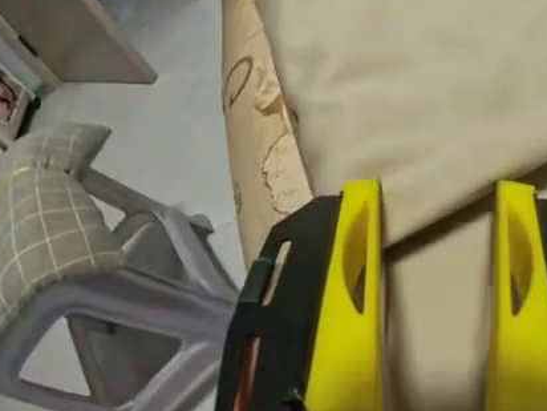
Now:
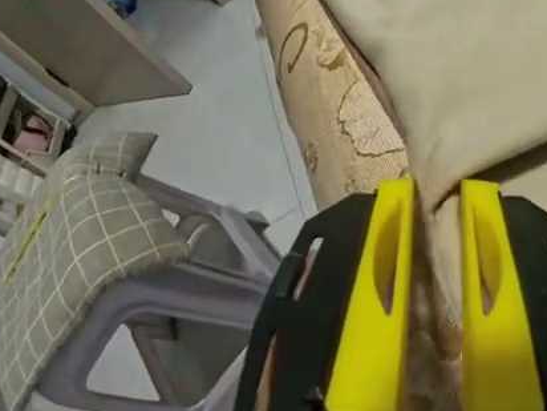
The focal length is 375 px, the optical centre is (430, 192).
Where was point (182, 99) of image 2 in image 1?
[146, 88]
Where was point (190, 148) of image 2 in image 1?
[147, 140]
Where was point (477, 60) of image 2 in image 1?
[398, 133]
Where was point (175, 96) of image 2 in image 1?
[140, 84]
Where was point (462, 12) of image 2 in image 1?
[396, 76]
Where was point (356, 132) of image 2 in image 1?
[276, 186]
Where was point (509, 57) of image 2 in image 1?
[430, 134]
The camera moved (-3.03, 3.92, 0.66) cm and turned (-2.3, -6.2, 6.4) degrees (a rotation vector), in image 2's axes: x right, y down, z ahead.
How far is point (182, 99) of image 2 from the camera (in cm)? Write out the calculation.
Match in image 1: (146, 88)
Lens distortion: too large to triangulate
Depth by eye ≈ 137.1 cm
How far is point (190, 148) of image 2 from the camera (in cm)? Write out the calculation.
Match in image 1: (147, 140)
Lens distortion: too large to triangulate
Depth by eye ≈ 123.1 cm
